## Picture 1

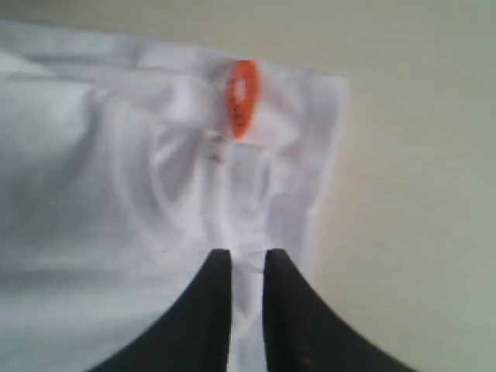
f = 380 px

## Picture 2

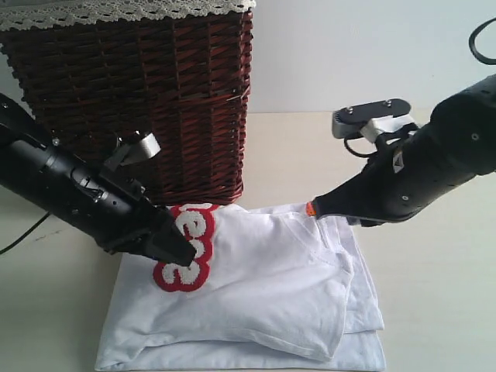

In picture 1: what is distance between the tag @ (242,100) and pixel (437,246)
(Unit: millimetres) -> About 133 mm.
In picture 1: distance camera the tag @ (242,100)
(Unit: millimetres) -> About 216 mm.
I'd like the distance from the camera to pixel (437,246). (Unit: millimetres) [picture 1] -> About 207 mm.
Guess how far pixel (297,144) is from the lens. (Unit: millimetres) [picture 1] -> About 219 mm.
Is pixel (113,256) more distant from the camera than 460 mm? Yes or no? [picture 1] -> No.
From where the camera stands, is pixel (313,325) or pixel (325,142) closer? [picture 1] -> Pixel (313,325).
